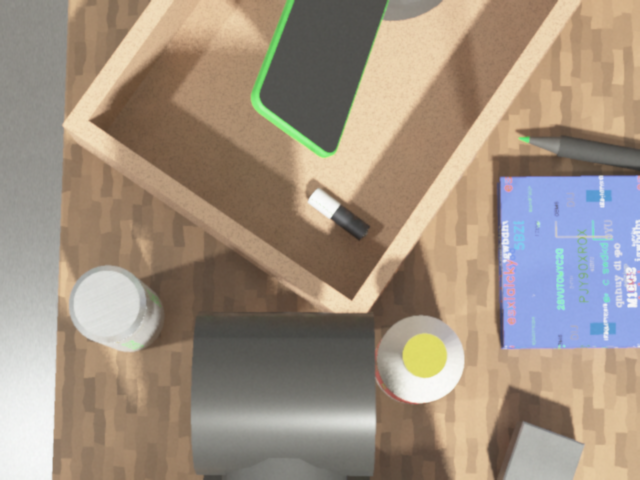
<question>The battery at (339, 214) is how far from the camera? Tell me briefly.</question>
<answer>In this image, the depth of the battery at (339, 214) is roughly 1187 mm.</answer>
<question>How far does the can at (116, 309) lie from the point of view of this shot? Tell me briefly.</question>
<answer>In this image, the depth of the can at (116, 309) is roughly 1062 mm.</answer>
<question>How far do you reckon the can at (116, 309) is from the battery at (339, 214)? Tell me briefly.</question>
<answer>The Euclidean distance from the can at (116, 309) to the battery at (339, 214) measures 209 mm.</answer>
